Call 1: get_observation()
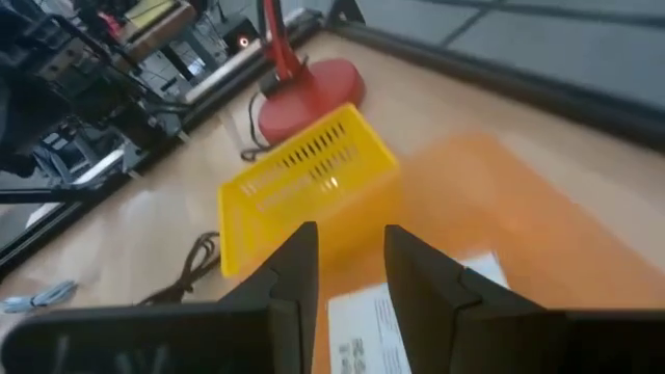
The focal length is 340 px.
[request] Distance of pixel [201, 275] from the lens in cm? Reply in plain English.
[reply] Its depth is about 33.8 centimetres.
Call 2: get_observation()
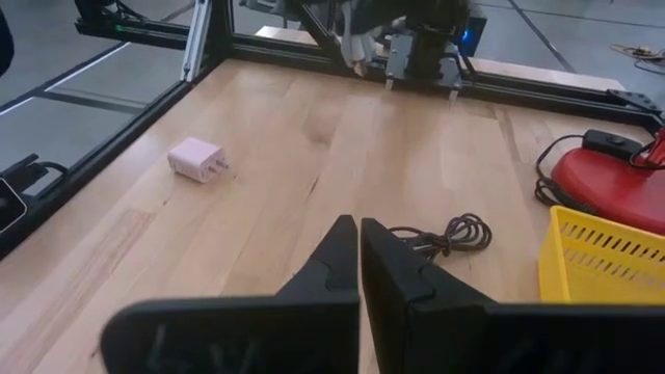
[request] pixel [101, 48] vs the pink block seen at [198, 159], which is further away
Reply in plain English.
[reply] Pixel [101, 48] is the more distant one.
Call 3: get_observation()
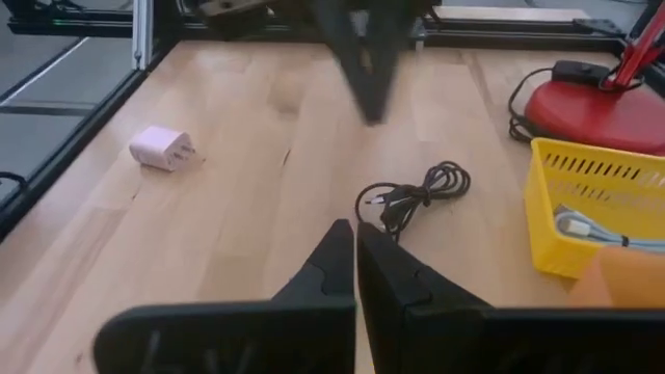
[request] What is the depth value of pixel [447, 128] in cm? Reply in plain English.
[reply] About 40.1 centimetres from the camera.
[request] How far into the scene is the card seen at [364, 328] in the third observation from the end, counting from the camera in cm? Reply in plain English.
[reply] That's 22.0 centimetres.
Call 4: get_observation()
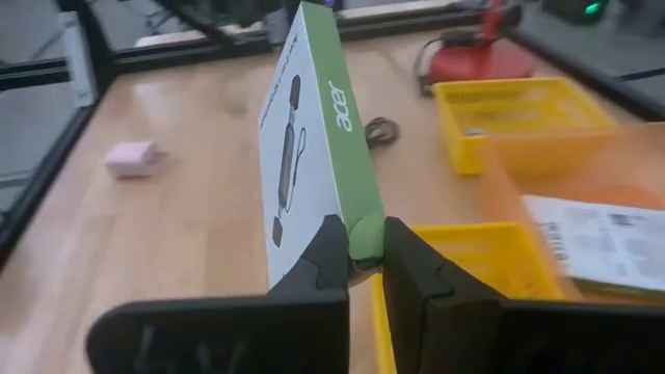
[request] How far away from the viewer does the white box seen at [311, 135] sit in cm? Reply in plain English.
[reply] Somewhere near 13.0 centimetres.
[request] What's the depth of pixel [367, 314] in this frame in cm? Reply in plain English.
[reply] About 25.7 centimetres.
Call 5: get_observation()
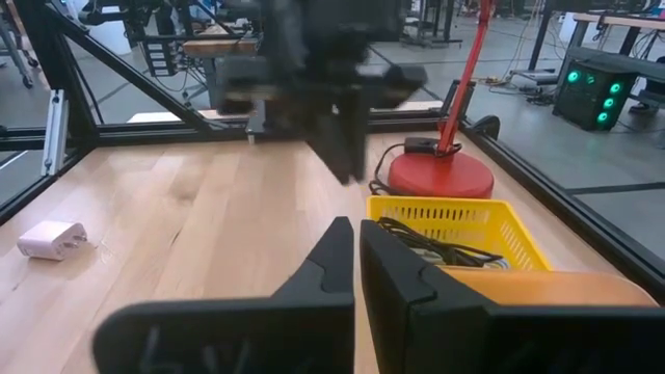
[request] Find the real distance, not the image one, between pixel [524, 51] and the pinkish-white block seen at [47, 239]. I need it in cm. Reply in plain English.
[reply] Around 484.7 centimetres.
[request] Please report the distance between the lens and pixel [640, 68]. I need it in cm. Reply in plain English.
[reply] Pixel [640, 68] sits about 265.8 centimetres away.
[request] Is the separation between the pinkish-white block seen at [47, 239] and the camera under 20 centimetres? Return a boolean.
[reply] false
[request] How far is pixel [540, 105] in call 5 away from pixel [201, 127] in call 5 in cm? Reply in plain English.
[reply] The distance is about 371.4 centimetres.
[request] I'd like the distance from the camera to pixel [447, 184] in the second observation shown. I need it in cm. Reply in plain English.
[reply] About 39.7 centimetres from the camera.
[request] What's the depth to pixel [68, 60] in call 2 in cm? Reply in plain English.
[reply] 239.8 centimetres from the camera.
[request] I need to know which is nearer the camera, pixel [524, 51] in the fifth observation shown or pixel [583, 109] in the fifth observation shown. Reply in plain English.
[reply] Pixel [583, 109] in the fifth observation shown, I think.
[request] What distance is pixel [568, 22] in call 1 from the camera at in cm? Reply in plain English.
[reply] The camera is 133.2 centimetres from pixel [568, 22] in call 1.
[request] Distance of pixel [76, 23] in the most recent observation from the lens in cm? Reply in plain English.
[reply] Approximately 53.7 centimetres.
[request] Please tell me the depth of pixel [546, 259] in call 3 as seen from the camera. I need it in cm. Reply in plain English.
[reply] It's 25.1 centimetres away.
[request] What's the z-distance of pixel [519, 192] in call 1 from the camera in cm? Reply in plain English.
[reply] It's 24.4 centimetres away.
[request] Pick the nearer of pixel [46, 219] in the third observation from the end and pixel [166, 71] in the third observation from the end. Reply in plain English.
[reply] Pretty sure it's pixel [46, 219] in the third observation from the end.
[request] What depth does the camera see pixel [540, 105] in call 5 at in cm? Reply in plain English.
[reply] The depth is 340.6 centimetres.
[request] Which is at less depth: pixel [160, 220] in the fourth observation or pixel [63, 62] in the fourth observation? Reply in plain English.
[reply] Pixel [160, 220] in the fourth observation is nearer the lens.
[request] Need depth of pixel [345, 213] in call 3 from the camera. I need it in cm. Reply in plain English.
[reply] Depth: 31.1 centimetres.
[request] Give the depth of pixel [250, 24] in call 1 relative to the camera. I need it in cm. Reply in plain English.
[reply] 236.8 centimetres from the camera.
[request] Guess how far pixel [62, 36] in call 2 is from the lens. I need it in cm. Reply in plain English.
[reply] Somewhere near 268.9 centimetres.
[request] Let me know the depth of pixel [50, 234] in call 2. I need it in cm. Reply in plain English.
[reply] It's roughly 29.8 centimetres from the lens.
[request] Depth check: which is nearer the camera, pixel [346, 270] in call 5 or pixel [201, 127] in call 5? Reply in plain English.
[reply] Pixel [346, 270] in call 5, it seems.
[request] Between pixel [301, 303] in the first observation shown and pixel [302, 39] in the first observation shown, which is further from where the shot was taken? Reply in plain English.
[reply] The farther one is pixel [302, 39] in the first observation shown.
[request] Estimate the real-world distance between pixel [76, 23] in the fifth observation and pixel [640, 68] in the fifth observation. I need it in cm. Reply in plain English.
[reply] Best guess: 362.3 centimetres.
